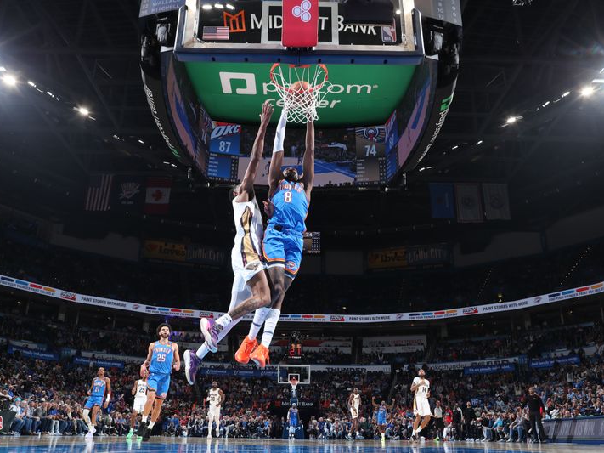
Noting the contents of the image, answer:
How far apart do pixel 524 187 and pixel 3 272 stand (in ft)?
96.7

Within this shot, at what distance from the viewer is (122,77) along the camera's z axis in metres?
20.4

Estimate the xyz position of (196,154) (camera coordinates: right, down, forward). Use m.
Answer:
(-2.26, -1.55, 11.40)

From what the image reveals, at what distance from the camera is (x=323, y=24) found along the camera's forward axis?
6.89 metres

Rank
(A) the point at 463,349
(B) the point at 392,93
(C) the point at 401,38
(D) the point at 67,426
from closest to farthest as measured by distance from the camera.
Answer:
(C) the point at 401,38 → (B) the point at 392,93 → (D) the point at 67,426 → (A) the point at 463,349

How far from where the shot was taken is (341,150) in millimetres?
11963

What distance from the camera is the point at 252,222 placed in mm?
5928

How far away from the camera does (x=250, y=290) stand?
560cm

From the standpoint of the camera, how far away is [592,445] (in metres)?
13.7

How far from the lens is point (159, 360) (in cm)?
1016

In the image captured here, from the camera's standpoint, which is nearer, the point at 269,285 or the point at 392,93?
the point at 269,285

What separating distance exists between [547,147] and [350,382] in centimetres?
1771

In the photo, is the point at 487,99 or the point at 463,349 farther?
the point at 463,349

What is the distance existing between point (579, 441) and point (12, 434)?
16000 millimetres

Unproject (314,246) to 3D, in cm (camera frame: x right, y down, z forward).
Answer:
(54, 83, 2255)

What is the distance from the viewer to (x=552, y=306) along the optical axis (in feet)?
109

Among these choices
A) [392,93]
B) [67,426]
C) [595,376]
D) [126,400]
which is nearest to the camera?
[392,93]

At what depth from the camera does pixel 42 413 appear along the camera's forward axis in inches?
705

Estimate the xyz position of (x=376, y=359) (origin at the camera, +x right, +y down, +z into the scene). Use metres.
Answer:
(5.02, 8.96, 35.76)

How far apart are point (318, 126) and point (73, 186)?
24463mm

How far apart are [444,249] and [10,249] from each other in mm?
28624

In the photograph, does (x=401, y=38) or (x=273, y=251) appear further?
(x=401, y=38)

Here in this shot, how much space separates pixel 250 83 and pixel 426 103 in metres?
3.45
